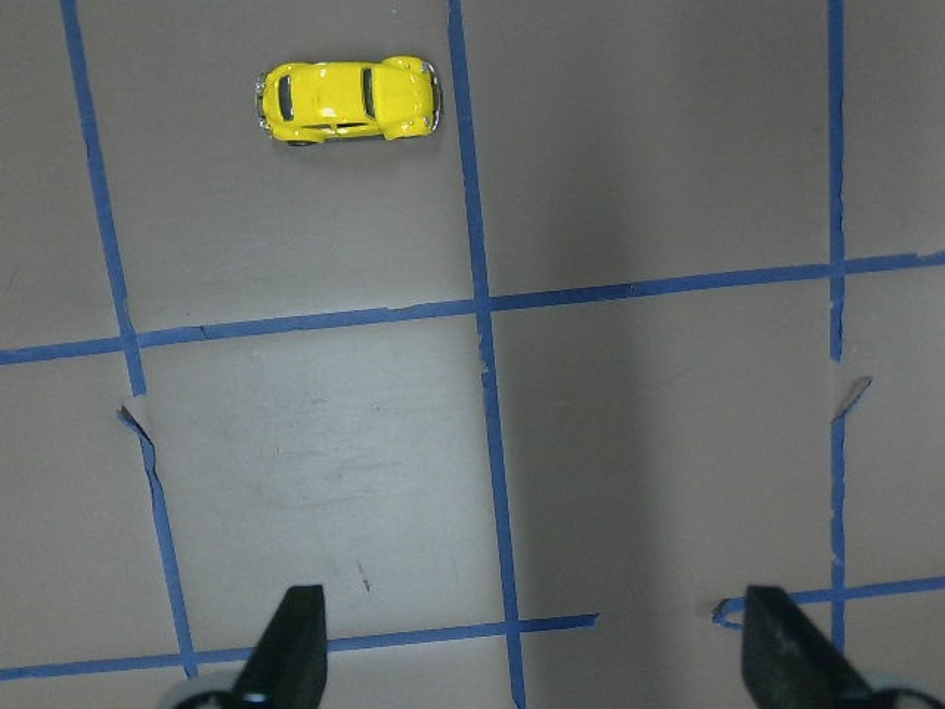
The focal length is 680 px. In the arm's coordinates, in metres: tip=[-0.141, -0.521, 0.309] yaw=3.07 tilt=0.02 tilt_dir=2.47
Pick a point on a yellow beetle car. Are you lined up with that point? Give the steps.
Yellow beetle car: pixel (310, 104)
Going straight down, the gripper lands at: (490, 383)
Error right in the image: about -0.105 m
Error up in the image: about 0.180 m
Image right, in the arm's axes = (cos(yaw), sin(yaw)) = (cos(3.07), sin(3.07)) = (-0.997, 0.072)
Image up, in the arm's axes = (-sin(yaw), cos(yaw)) = (-0.072, -0.997)
Move = error right * image right + error up * image up = -0.105 * (-0.997, 0.072) + 0.180 * (-0.072, -0.997) = (0.092, -0.187) m
New position = tip + move = (-0.141, -0.521) + (0.092, -0.187) = (-0.049, -0.708) m
Distance to move = sqrt(0.092^2 + (-0.187)^2) = 0.208 m
Lined up (within 0.02 m)? 0.208 >= 0.02, so no
